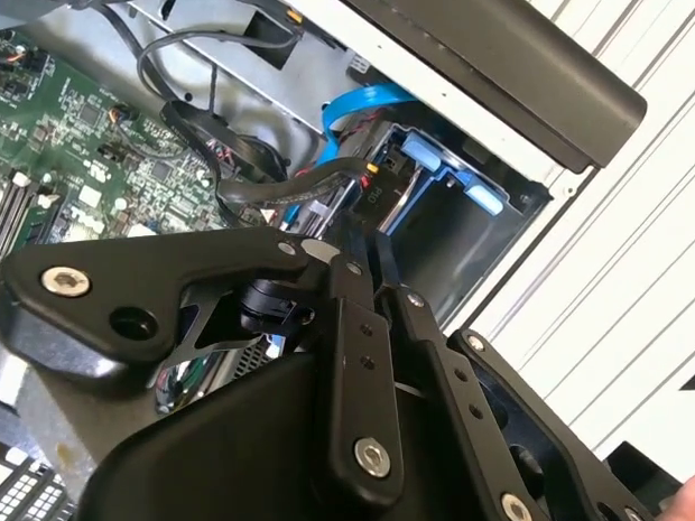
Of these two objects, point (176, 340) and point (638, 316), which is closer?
point (176, 340)

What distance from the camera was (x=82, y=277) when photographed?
0.237 feet

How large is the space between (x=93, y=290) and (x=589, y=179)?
6.65 inches

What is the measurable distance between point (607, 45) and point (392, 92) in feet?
0.745

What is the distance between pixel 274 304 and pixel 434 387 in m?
0.044

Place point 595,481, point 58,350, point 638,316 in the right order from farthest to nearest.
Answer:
1. point 638,316
2. point 595,481
3. point 58,350

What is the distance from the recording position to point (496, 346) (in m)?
0.383

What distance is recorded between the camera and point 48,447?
0.066 metres

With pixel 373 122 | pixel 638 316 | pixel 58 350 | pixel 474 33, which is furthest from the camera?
pixel 638 316

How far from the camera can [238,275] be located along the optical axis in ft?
0.329

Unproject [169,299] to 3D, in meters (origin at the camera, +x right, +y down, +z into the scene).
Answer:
(-0.032, 0.007, 0.078)

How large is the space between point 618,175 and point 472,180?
8.44 inches

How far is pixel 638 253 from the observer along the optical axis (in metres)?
0.352

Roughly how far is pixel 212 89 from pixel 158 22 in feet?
0.251

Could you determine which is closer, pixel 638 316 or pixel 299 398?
pixel 299 398

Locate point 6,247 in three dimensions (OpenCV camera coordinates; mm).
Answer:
(-247, -10, 315)

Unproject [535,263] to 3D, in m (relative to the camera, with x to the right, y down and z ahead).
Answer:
(0.151, 0.003, 0.357)

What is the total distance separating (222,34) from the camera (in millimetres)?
212

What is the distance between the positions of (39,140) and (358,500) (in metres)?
0.352

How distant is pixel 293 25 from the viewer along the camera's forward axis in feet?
0.684

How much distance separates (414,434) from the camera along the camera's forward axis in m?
0.083

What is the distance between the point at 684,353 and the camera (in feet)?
1.262
